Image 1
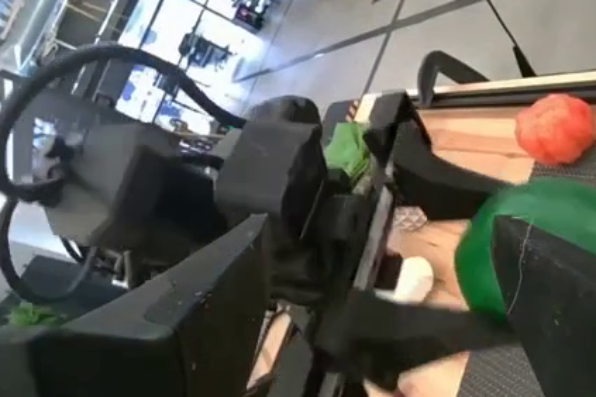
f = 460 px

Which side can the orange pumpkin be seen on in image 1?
Right.
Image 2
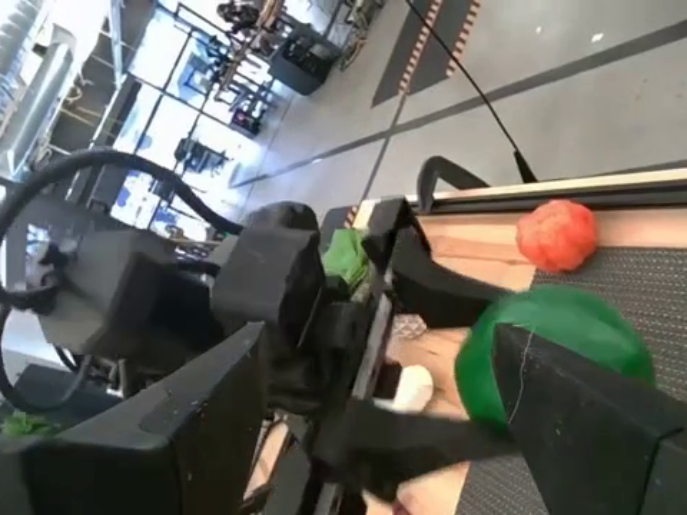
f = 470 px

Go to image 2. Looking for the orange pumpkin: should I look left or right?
Right.
